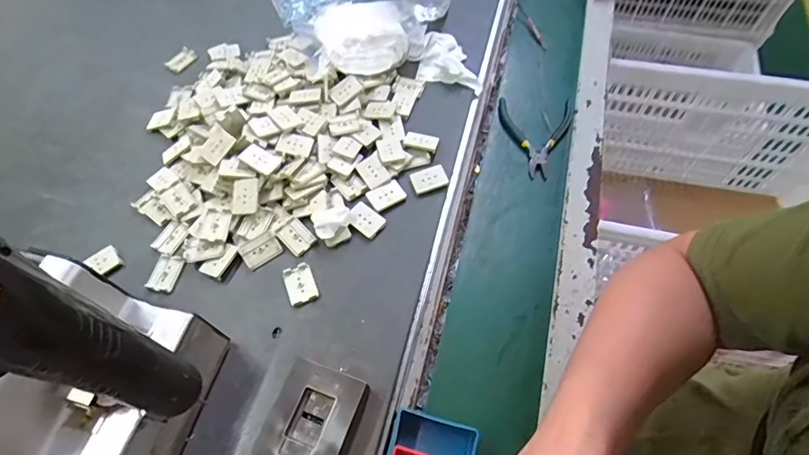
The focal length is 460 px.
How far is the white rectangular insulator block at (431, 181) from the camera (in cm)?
49.9
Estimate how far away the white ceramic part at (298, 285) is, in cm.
44.8
